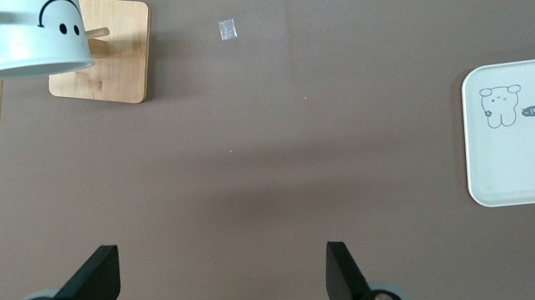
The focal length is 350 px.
For pointing at the white cup, the required shift in the wrist image is up.
The TCP must translate sideways to align with the white cup, by 0.167 m to the left.
